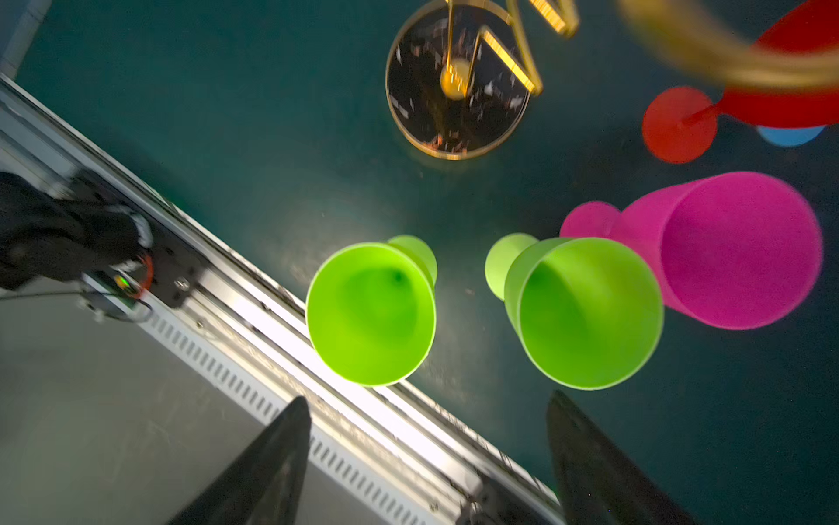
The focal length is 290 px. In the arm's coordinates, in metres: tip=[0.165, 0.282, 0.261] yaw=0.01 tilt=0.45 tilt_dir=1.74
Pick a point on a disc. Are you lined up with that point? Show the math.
Disc: pixel (677, 141)
Where the gripper would land: (430, 322)
Error right in the picture ≈ 0.259 m
Error up in the picture ≈ 0.144 m
Picture right, in the arm's axes = (cos(yaw), sin(yaw)) = (cos(0.01), sin(0.01)) = (1.000, 0.010)
Picture up, in the arm's axes = (-sin(yaw), cos(yaw)) = (-0.010, 1.000)
Move = error right × picture right + error up × picture up = 0.259 × (1.000, 0.010) + 0.144 × (-0.010, 1.000) = (0.258, 0.147) m
Goal = tip + move = (0.165, 0.282) + (0.258, 0.147) = (0.423, 0.429) m
Distance to move = √(0.258² + 0.147²) = 0.297 m
Lined up (within 0.02 m)? 0.297 ≥ 0.02, so no
